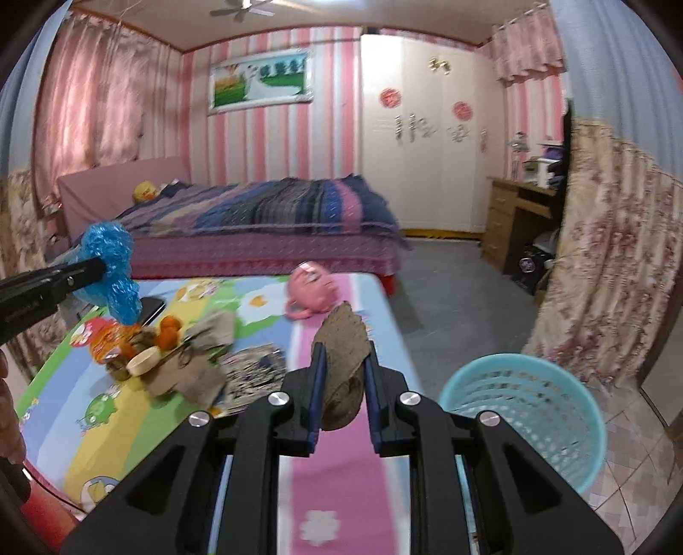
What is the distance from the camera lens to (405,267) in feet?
6.234

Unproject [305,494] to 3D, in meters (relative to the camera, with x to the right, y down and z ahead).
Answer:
(-0.035, 0.201, 0.185)

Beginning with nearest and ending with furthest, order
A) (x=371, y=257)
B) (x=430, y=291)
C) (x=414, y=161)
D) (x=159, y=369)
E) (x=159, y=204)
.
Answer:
(x=159, y=369)
(x=371, y=257)
(x=430, y=291)
(x=159, y=204)
(x=414, y=161)

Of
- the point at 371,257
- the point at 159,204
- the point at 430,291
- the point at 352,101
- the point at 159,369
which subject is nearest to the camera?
the point at 159,369

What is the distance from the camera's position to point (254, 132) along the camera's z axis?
104.20 inches

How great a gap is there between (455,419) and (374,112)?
259.7cm

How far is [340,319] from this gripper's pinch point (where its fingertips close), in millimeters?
17

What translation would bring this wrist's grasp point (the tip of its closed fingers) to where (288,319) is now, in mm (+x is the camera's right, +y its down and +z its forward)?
(-94, 32, 317)

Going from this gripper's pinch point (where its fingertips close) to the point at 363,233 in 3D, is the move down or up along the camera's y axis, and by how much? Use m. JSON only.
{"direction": "up", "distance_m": 0.245}

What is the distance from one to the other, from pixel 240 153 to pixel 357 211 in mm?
2383

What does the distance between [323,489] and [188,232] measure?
1306mm

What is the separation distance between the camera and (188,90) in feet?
7.494

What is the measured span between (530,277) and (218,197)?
235.5 centimetres

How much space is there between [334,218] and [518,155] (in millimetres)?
2029

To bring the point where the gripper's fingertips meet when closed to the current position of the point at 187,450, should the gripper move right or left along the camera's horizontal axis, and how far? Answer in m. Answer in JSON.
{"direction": "left", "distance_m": 0.041}

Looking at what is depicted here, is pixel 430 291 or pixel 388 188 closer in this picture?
pixel 430 291

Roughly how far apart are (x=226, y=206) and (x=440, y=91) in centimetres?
225.7

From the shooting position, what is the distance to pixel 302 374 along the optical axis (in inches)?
3.78

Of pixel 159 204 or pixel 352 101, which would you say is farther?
pixel 352 101

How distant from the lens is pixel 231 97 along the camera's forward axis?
240.6 cm

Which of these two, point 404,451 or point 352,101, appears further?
point 352,101

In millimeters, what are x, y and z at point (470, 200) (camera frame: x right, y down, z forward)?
(1343, -837, 2432)

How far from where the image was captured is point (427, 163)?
90.25 inches

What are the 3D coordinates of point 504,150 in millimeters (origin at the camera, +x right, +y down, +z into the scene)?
(1752, -1400, 2183)

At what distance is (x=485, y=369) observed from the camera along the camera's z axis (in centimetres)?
32.0

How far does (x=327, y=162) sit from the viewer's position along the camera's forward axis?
2850 millimetres

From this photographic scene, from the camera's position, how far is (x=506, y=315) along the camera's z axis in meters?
1.301
